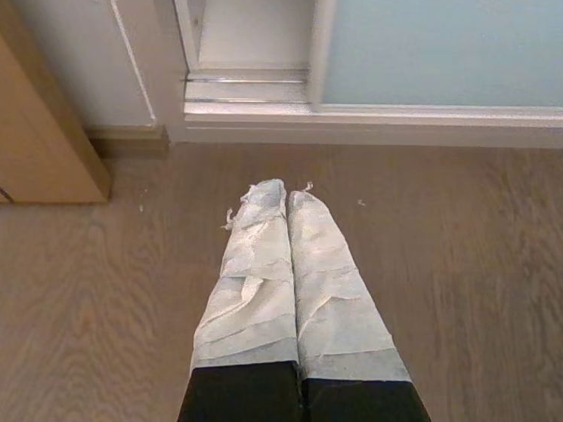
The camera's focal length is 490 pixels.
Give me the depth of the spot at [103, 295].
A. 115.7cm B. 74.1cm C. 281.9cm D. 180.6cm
B.
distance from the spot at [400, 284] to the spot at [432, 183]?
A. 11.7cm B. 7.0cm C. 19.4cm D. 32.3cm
C.
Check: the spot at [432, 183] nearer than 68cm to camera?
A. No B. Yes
A.
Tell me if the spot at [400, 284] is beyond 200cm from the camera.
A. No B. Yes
A.
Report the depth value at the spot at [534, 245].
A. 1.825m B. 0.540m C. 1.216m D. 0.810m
D.
